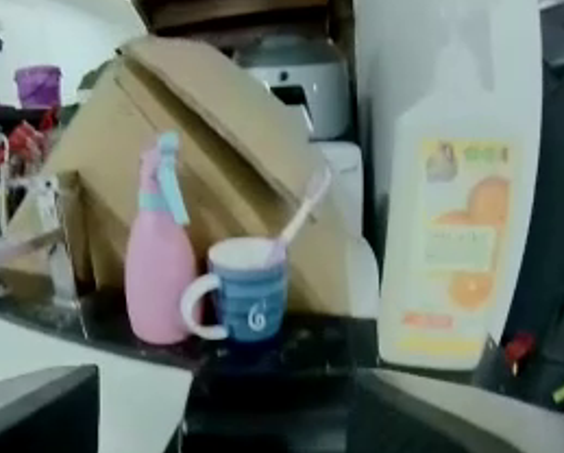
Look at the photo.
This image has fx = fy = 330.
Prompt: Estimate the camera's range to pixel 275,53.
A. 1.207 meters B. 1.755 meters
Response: A. 1.207 meters

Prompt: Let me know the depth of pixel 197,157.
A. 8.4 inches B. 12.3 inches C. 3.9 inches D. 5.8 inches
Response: B. 12.3 inches

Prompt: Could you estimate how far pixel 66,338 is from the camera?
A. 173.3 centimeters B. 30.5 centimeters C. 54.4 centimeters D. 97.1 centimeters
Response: B. 30.5 centimeters

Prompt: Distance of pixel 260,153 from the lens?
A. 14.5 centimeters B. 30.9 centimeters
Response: B. 30.9 centimeters

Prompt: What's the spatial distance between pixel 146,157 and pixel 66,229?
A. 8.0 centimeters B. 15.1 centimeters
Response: B. 15.1 centimeters

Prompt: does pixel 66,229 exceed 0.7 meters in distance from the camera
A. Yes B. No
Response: B. No

